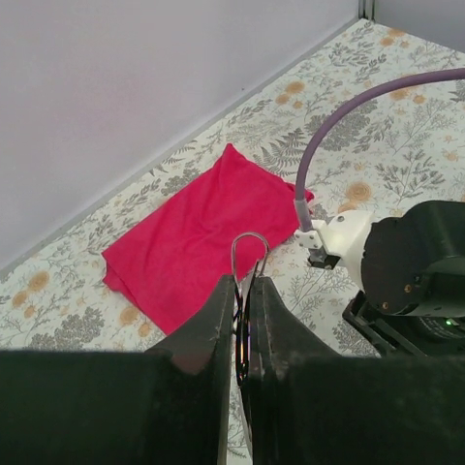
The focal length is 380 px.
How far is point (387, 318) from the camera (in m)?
0.29
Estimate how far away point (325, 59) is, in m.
0.80
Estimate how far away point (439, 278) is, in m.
0.20
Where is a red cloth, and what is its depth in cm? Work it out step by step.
Pixel: (168, 263)
Opposite edges: (131, 299), (275, 176)
Size in pixels = sqrt((275 - 131)**2 + (299 - 176)**2) = 189 px
Real size ~ 30.1 cm
Distance = focal length * real size / size in pixels = 380 * 30.1 / 189 = 60.5 cm
